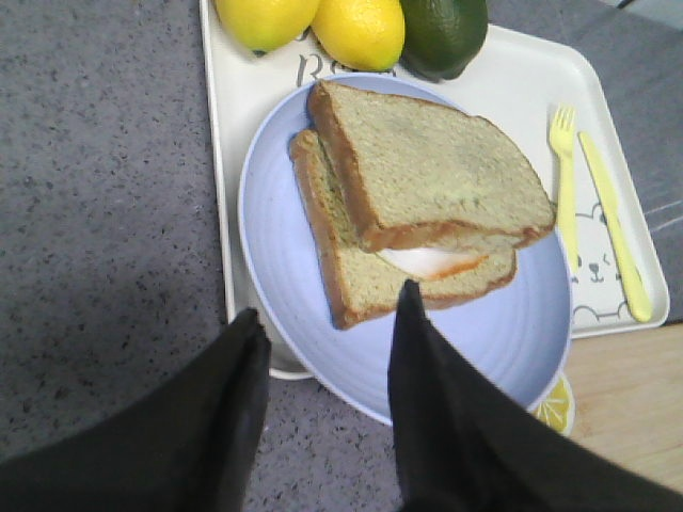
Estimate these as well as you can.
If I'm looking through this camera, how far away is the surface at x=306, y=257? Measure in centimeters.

29.7

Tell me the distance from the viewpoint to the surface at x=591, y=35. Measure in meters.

0.562

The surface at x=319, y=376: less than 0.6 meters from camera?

yep

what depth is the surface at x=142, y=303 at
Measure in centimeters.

25.8

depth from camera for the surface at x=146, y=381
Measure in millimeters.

248

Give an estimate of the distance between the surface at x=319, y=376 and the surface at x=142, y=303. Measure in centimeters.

9.4

